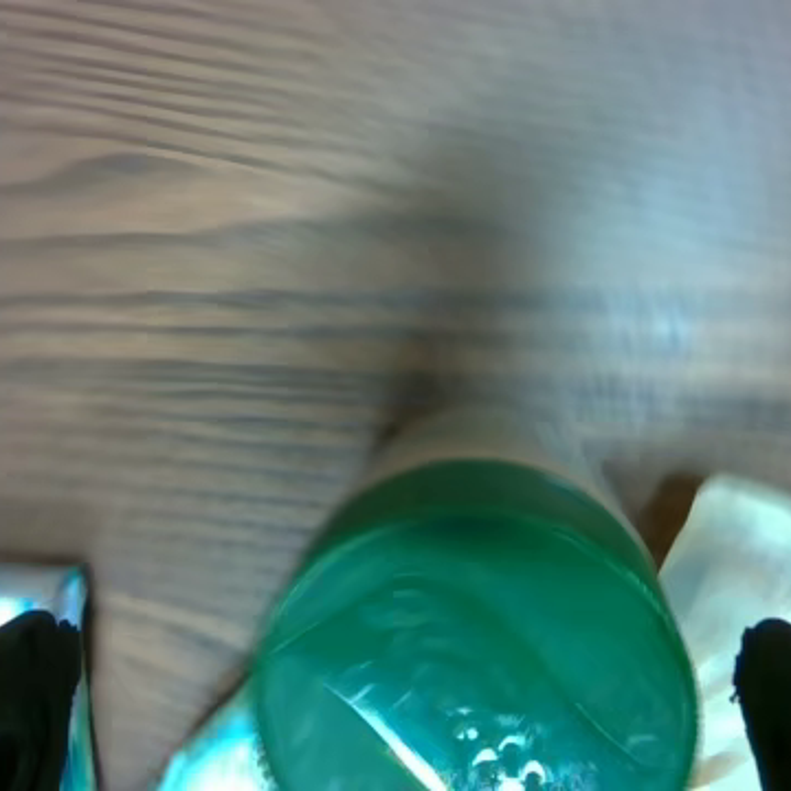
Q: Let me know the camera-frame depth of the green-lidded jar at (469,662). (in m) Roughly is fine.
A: Approx. 0.08 m
